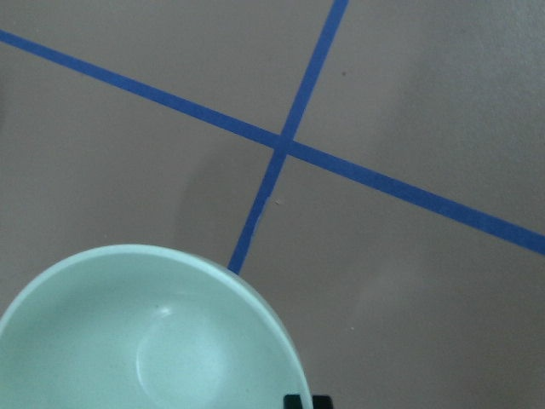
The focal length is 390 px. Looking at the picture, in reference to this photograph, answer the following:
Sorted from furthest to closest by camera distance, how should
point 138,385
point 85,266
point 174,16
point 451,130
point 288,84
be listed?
point 174,16
point 288,84
point 451,130
point 138,385
point 85,266

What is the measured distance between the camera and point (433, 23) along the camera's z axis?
242 mm

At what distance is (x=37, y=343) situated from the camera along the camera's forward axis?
0.573ft

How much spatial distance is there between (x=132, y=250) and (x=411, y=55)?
0.200 metres

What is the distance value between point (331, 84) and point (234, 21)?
3.56 inches

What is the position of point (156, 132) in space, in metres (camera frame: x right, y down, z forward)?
(-0.090, -0.055, 0.305)

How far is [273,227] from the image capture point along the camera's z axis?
0.882 ft

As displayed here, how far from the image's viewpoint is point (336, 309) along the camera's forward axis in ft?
0.826

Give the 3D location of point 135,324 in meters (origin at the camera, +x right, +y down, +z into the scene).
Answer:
(-0.068, 0.060, 0.196)

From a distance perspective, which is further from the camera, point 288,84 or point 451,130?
point 288,84

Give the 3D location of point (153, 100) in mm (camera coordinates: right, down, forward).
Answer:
(-93, -81, 307)

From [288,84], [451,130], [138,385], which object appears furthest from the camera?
[288,84]

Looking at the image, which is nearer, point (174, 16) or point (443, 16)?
point (443, 16)

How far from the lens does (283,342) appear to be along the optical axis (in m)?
0.161

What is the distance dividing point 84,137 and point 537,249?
0.334 metres

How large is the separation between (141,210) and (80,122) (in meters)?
0.099

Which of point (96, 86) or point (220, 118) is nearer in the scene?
point (220, 118)

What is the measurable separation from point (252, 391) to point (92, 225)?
202mm

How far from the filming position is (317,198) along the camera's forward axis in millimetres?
260

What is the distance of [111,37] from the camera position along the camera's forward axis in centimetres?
32.5

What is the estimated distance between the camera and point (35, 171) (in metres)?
0.346

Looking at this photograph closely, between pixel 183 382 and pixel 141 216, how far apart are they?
0.144 metres

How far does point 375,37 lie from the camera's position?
0.830 ft
